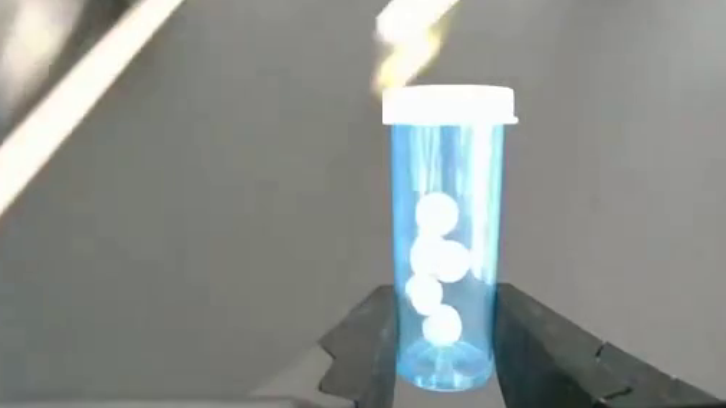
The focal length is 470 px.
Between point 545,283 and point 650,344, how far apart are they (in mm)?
68

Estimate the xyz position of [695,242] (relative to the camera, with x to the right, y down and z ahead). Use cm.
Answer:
(21.2, 2.4, 27.9)

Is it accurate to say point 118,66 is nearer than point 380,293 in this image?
No

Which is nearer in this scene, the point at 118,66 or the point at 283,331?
the point at 283,331

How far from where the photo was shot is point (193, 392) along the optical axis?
0.21m

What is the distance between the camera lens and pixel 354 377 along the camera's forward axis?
2.47 inches

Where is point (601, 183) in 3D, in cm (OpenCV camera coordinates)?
(15.4, -1.3, 28.9)

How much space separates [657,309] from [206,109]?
0.939ft

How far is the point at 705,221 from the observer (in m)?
0.29

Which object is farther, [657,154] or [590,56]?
[590,56]

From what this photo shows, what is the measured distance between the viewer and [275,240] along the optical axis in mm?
246

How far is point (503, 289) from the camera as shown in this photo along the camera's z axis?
98 millimetres

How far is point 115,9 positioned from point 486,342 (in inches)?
12.09

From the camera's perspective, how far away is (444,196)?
9.3cm

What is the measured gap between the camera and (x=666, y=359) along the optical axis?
0.24 meters

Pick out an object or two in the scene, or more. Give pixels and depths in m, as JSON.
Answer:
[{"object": "blue medicine bottle", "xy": [446, 234], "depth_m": 0.095}]

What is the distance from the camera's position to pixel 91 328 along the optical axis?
217 mm
